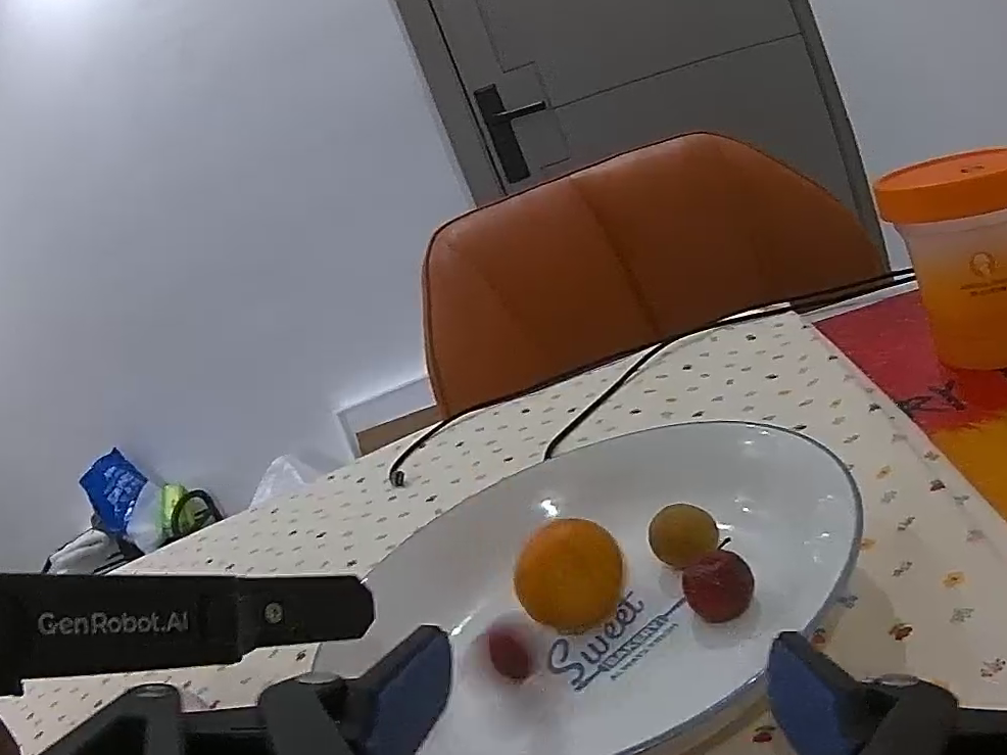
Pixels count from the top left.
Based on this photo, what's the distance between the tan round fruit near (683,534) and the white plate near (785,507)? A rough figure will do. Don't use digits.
four centimetres
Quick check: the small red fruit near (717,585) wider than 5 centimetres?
no
